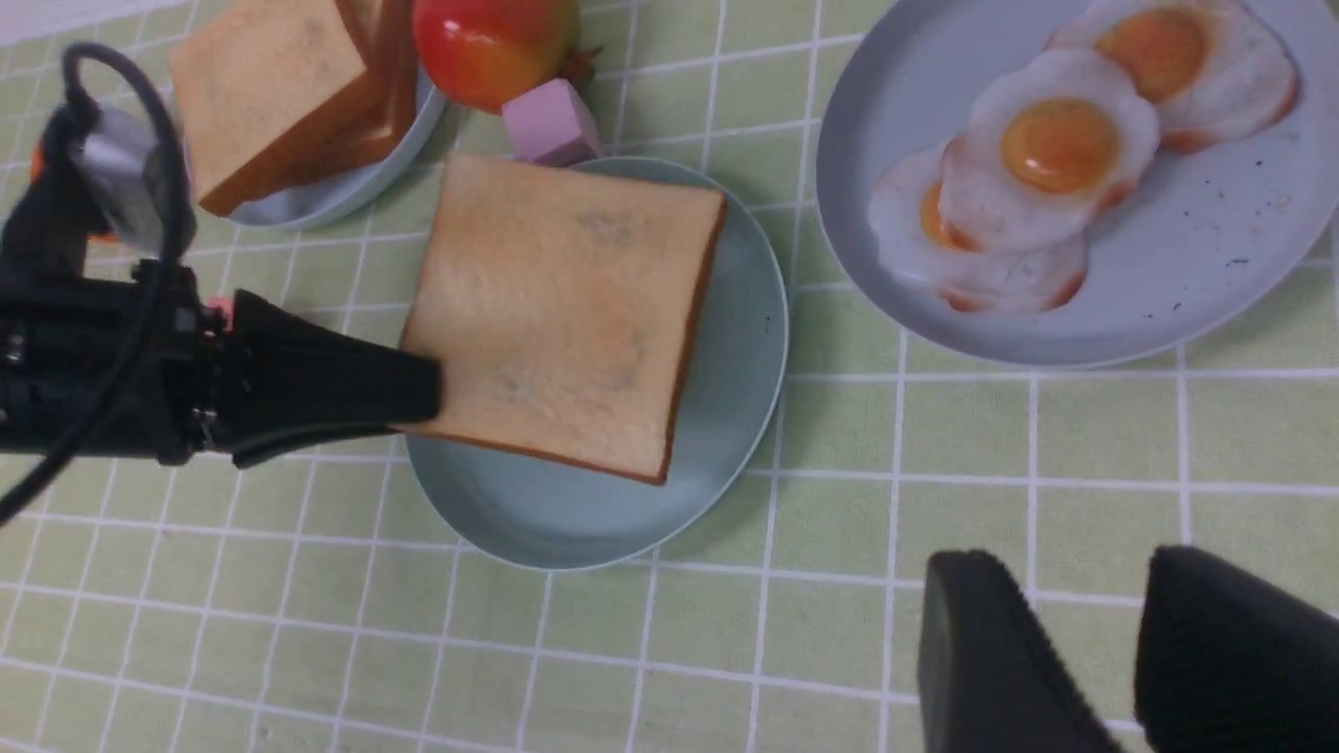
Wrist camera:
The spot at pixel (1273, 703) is 25 cm above the table.
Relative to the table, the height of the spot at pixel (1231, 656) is 24 cm.
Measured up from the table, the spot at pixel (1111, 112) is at 2 cm.
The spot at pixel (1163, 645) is 23 cm above the table.
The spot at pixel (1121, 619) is 0 cm above the table.
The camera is 35 cm above the table.
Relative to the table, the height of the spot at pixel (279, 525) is 0 cm.
